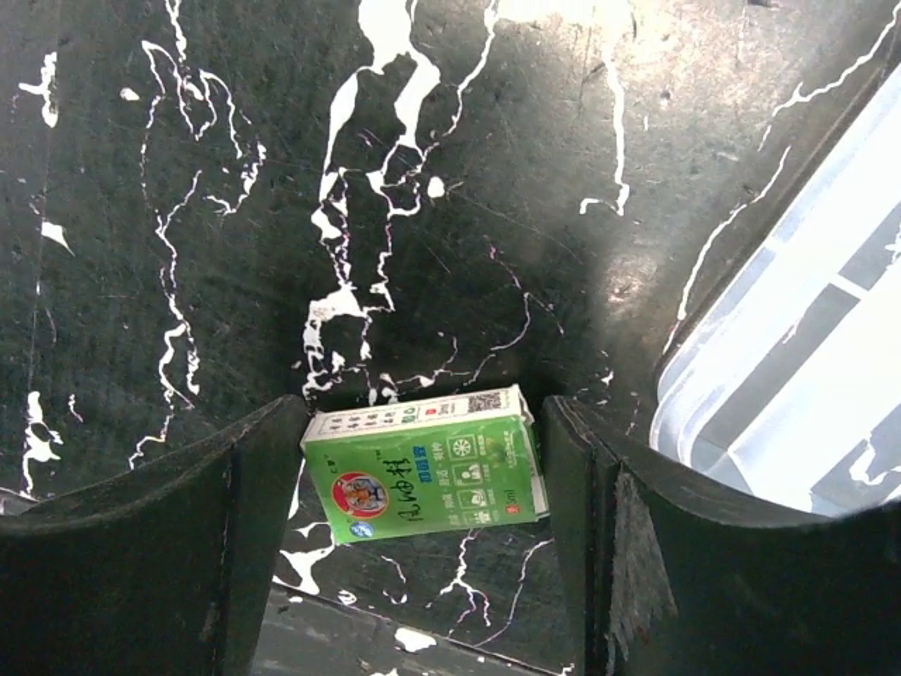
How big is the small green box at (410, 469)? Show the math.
Real size ≈ 5.8 cm
Edges: (314, 483), (536, 452)
Apparent size = √((536 − 314)² + (483 − 452)²) = 224 px
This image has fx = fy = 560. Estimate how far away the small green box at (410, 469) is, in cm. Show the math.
Distance from the camera = focal length × real size / apparent size = 560 × 5.8 / 224 = 14.5 cm
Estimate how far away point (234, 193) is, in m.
0.132
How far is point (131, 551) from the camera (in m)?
0.066
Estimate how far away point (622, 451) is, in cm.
10.0
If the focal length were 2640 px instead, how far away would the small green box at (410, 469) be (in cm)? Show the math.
Distance from the camera = focal length × real size / apparent size = 2640 × 5.8 / 224 = 68.4 cm
